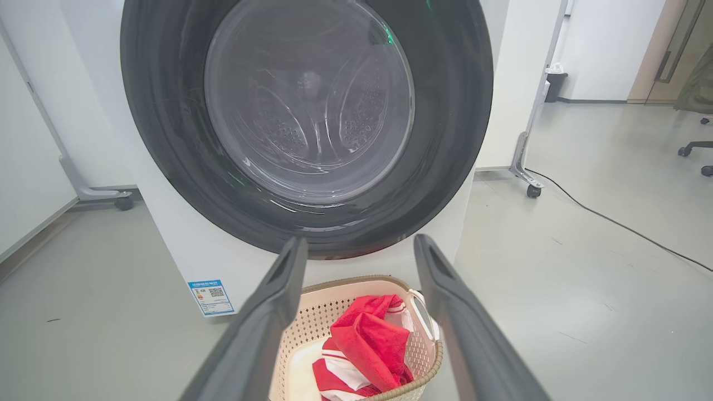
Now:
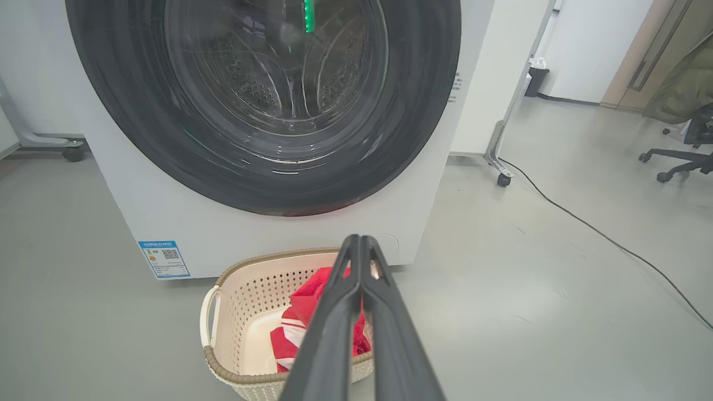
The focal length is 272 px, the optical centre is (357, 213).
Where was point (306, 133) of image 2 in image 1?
[333, 169]
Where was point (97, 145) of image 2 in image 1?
[150, 198]
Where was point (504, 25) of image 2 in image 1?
[514, 41]
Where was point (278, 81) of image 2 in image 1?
[303, 122]
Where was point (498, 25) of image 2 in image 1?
[508, 41]
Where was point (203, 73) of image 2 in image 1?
[239, 126]
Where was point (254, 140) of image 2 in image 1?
[287, 181]
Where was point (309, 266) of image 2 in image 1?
[345, 296]
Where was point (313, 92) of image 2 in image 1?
[337, 132]
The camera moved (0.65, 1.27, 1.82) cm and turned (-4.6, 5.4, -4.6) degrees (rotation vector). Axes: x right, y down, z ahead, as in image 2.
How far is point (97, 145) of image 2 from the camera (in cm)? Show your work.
In image 1: (150, 198)
Lens distortion: too large to triangulate
Estimated depth ≈ 40.4 cm
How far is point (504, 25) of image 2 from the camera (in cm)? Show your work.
In image 1: (514, 41)
Lens distortion: small
With the camera's turn undone = (514, 41) rotated by (4.6, -5.4, 4.6) degrees = (503, 31)
Shift in y = 31 - 25 = 6 px, too small to triangulate
Estimated depth ≈ 93.2 cm
